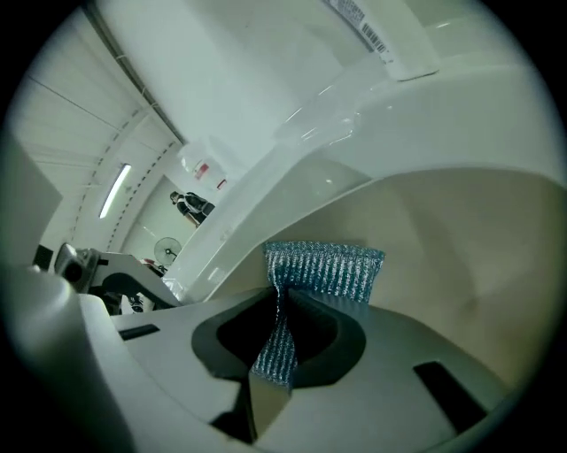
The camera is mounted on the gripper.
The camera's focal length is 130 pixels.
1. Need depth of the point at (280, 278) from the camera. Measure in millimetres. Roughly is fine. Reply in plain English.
The picture puts the point at (280, 278) at a depth of 109 millimeters.
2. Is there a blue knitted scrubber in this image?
yes
